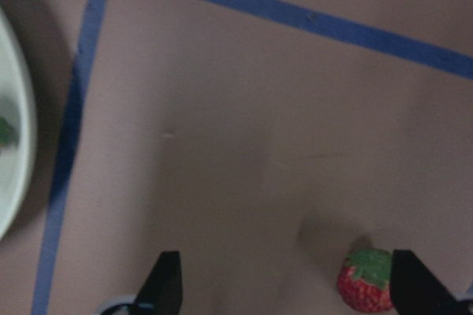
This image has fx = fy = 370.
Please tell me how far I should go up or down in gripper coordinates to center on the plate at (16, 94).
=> Go 0.07 m up.
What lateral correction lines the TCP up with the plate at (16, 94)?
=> Maybe 0.12 m left.
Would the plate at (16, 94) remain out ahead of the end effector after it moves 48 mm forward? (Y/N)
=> N
